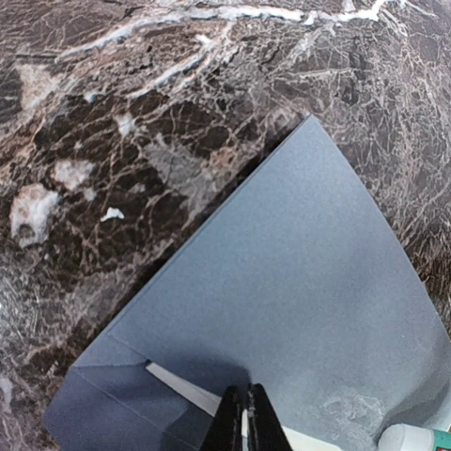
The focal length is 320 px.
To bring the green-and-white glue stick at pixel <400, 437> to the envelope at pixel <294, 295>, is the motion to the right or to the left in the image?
left
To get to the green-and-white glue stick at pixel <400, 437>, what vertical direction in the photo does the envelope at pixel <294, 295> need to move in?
down
